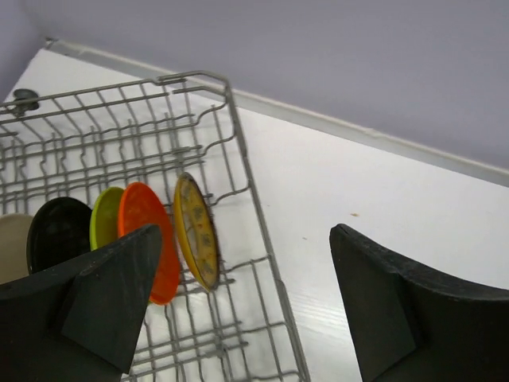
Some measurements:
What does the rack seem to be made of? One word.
Metal

Closer to the TCP: the lime green plate at (103, 215) or the black plate at (57, 232)? Tell me briefly.
Closer one's the lime green plate.

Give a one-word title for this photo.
Dishrack

How far in front of the tool tip does the cream plate at (10, 243) sit along the gripper's axis, ignoring sideways offset? In centimeters, please. Tell me briefly.
Roughly 9.4 cm.

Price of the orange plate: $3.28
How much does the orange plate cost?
The orange plate costs $3.28.

How should I move, left or right, to get my gripper in line with the cream plate at (10, 243)? Tell me briefly.
Left, no doubt.

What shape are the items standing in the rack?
Round and flat

What advance is still needed to bring the fingertips level with the orange plate at (144, 204)? In centimeters, please. Tell me briefly.
Approximately 14.7 cm.

